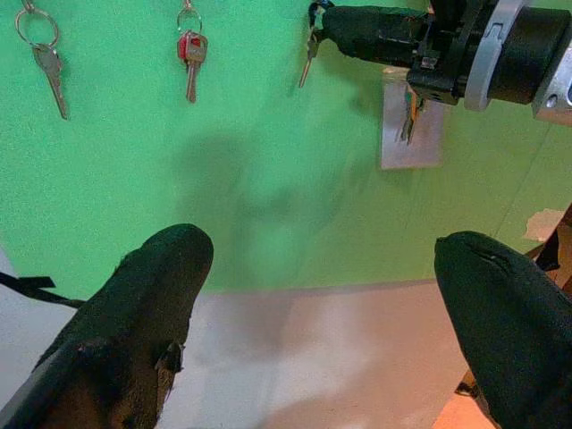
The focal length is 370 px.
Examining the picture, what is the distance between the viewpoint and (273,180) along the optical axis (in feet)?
1.093

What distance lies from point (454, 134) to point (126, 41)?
28.1cm

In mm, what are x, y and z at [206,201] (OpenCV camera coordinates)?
(-75, -12, 335)

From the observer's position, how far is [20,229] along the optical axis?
32.0cm

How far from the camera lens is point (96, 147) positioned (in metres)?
0.286

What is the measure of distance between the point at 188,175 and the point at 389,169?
18.6 cm

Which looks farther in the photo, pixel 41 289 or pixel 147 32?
pixel 41 289

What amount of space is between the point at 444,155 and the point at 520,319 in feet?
1.002

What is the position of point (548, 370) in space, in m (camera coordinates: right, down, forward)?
(0.044, 0.026, 0.061)

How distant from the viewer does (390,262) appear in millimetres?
424

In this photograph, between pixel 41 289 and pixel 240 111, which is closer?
pixel 240 111

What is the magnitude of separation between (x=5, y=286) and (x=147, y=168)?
202 mm

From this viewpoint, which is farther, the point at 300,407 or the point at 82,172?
the point at 300,407

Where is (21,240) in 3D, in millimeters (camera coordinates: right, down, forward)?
(-243, 24, 328)

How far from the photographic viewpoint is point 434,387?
2.117 ft

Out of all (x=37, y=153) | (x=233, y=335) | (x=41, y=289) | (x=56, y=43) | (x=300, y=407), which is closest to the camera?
(x=56, y=43)

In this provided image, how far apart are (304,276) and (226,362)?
18.9cm

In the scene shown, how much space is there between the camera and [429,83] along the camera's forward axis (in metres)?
0.203

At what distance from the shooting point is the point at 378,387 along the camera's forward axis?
0.616 m

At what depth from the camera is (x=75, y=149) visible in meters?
0.285

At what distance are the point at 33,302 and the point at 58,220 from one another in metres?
0.121

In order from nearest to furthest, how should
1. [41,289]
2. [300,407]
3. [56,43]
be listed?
1. [56,43]
2. [41,289]
3. [300,407]

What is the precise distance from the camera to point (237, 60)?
0.266m
